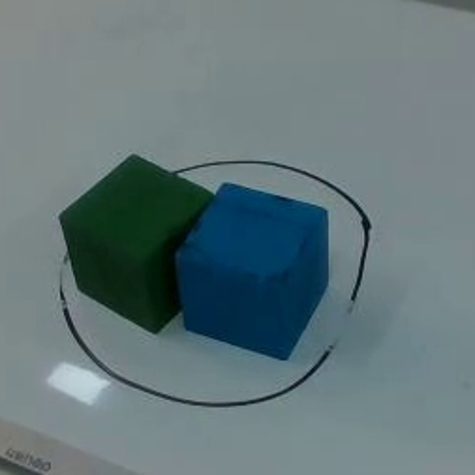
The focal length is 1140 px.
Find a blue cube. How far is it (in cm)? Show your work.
Position in the image: (250, 263)
Endpoints: (228, 342), (274, 196)
Size in the image = sqrt((274 - 228)^2 + (342 - 196)^2) = 153 px
Real size: about 6.8 cm
Distance from the camera = focal length * real size / size in the image = 1140 * 6.8 / 153 = 50.7 cm
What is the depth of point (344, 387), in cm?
49.6
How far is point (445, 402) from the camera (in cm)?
48.7
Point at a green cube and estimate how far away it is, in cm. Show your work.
Position in the image: (126, 226)
Endpoints: (100, 301), (164, 172)
Size in the image = sqrt((164 - 100)^2 + (301 - 172)^2) = 144 px
Real size: about 6.6 cm
Distance from the camera = focal length * real size / size in the image = 1140 * 6.6 / 144 = 52.2 cm
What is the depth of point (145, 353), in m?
0.52
